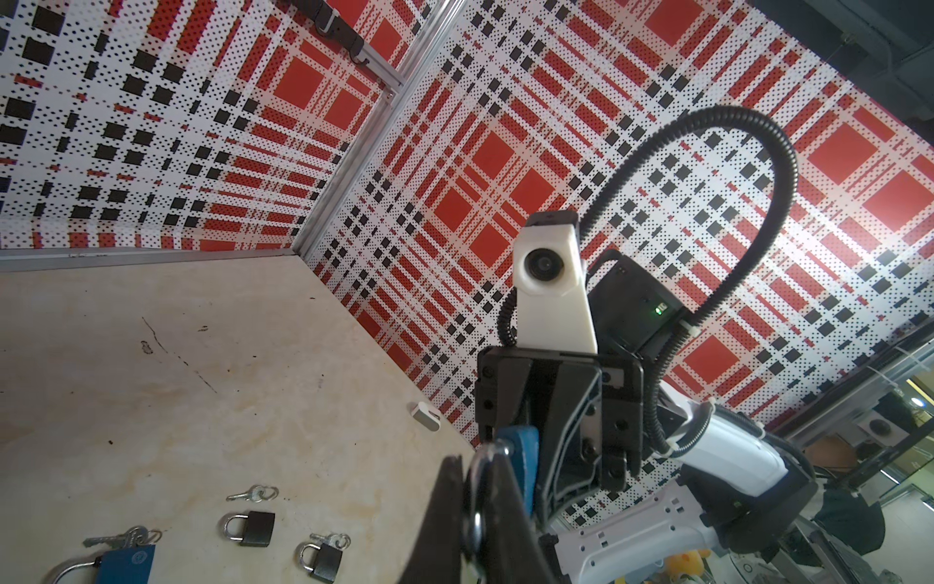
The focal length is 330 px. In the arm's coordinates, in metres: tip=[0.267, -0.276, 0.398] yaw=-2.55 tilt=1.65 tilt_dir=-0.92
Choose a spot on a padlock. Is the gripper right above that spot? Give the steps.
Padlock: at (258, 520)
Where the gripper would land: below the picture
Error right in the picture ≈ -0.023 m
Error up in the picture ≈ 0.199 m
Picture right, in the arm's axes = (cos(yaw), sin(yaw)) = (cos(-2.55), sin(-2.55)) = (-0.830, -0.558)
Picture up, in the arm's axes = (-sin(yaw), cos(yaw)) = (0.558, -0.830)
Move = error right × picture right + error up × picture up = -0.023 × (-0.830, -0.558) + 0.199 × (0.558, -0.830) = (0.130, -0.152) m
Target = tip + move = (0.267, -0.276) + (0.130, -0.152) = (0.397, -0.428) m
Length of the move = √(0.130² + (-0.152)²) = 0.200 m
Lined up (within 0.02 m)? 0.200 ≥ 0.02, so no
